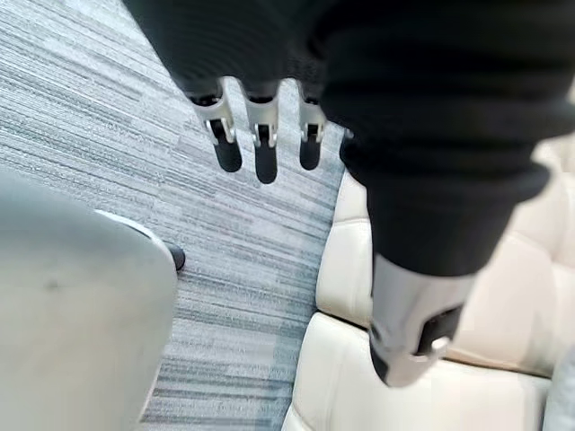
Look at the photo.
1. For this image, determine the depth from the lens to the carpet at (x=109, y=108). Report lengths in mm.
Approximately 527 millimeters.
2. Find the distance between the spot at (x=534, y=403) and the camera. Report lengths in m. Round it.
Approximately 0.39 meters.
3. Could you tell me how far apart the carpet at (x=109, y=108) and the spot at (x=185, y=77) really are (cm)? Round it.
Looks like 57 centimeters.
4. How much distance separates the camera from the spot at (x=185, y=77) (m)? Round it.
Close to 0.09 meters.
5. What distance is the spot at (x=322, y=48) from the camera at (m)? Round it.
Depth: 0.06 meters.
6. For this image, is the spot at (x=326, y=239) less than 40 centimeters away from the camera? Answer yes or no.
No.
